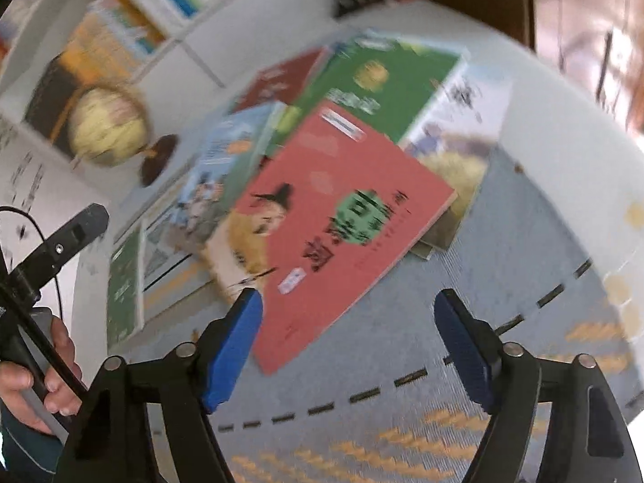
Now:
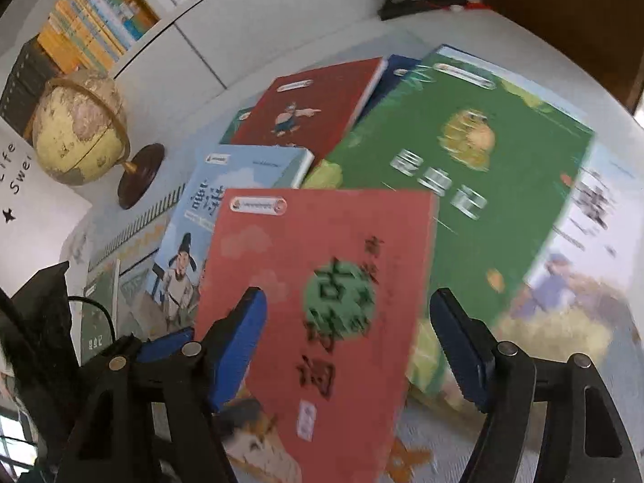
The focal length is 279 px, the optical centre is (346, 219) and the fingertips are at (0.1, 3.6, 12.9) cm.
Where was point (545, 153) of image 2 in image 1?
[421, 73]
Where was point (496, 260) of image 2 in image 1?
[384, 128]
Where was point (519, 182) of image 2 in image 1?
[401, 90]
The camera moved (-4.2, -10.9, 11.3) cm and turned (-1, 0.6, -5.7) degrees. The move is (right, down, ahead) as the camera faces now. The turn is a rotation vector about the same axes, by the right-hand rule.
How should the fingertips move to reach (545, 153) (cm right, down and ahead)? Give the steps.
In image 1: (421, 73)
Lens distortion: too large to triangulate
Estimated depth ≈ 15.1 cm
Right of the camera ≈ 13.6 cm
Down from the camera ≈ -4.5 cm
From the fingertips = (right, down, depth) - fingertips = (13.6, -4.5, 15.1) - (0.1, 3.6, 12.9) = (13.5, -8.1, 2.2) cm
Between the fingers? no
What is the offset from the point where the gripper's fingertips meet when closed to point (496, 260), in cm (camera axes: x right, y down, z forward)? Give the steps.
In image 1: (384, 128)
Lens distortion: too large to triangulate
Estimated depth ≈ 13.6 cm
Right of the camera ≈ 8.3 cm
Down from the camera ≈ 2.2 cm
From the fingertips = (right, down, depth) - fingertips = (8.3, 2.2, 13.6) - (0.1, 3.6, 12.9) = (8.2, -1.4, 0.7) cm
Between the fingers? no
